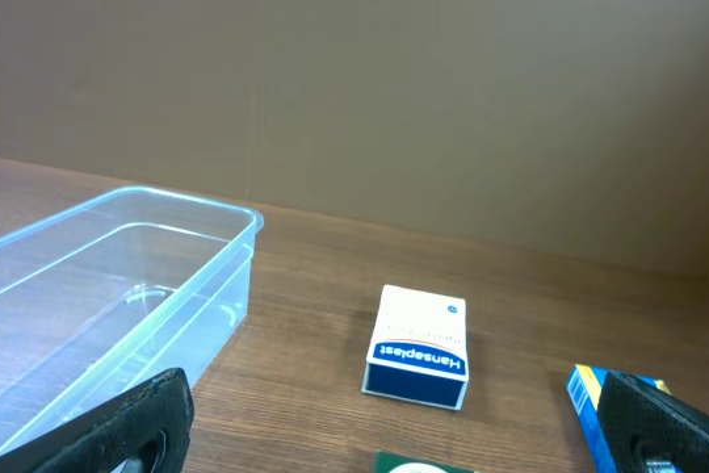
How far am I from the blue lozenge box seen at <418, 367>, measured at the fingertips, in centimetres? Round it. 24 cm.
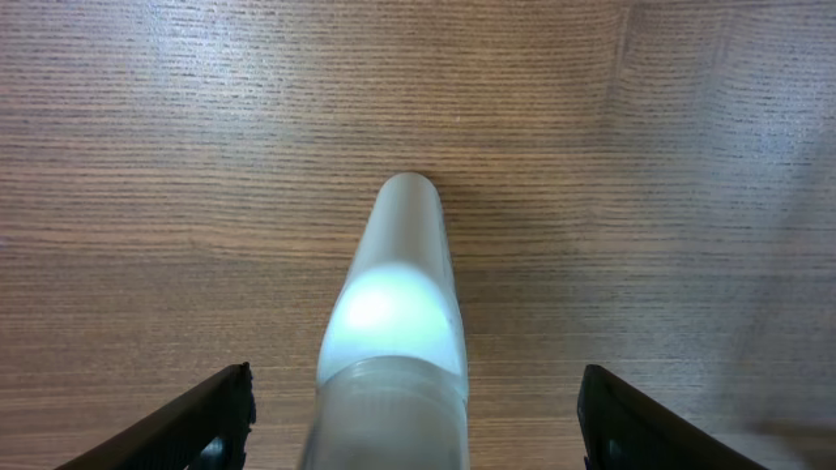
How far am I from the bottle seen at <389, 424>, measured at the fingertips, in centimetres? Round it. 3 cm.
